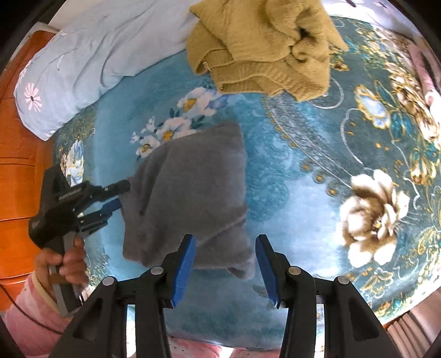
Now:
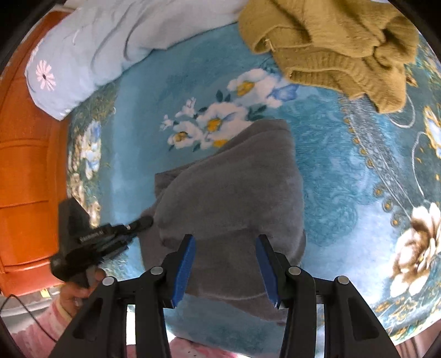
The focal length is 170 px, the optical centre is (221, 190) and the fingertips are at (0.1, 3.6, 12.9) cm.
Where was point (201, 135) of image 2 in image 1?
[159, 145]
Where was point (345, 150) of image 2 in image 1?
[268, 138]
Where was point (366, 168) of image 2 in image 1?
[290, 149]
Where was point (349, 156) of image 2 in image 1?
[272, 142]
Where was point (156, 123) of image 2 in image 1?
[127, 139]
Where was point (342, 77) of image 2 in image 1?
[262, 80]
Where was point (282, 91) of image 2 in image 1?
[216, 101]
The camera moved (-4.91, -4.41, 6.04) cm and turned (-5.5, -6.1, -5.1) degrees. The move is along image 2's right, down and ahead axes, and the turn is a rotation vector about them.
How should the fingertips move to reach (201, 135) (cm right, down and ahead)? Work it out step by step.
In image 1: (159, 145)
Lens distortion: too large to triangulate
Estimated depth ≈ 25.6 cm
Right of the camera ≈ -3.3 cm
Down from the camera ≈ -8.6 cm
Offset = (right, down, depth) − fingertips = (-3.3, -8.6, 25.6) − (0.1, 3.6, 12.9) = (-3.4, -12.2, 12.7) cm
Between the fingers? no
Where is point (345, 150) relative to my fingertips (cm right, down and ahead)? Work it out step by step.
In image 1: (268, 138)
Lens distortion: too large to triangulate
Estimated depth ≈ 16.4 cm
Right of the camera ≈ 15.3 cm
Down from the camera ≈ -5.0 cm
Offset = (right, down, depth) − fingertips = (15.3, -5.0, 16.4) − (0.1, 3.6, 12.9) = (15.2, -8.6, 3.5) cm
Between the fingers? no
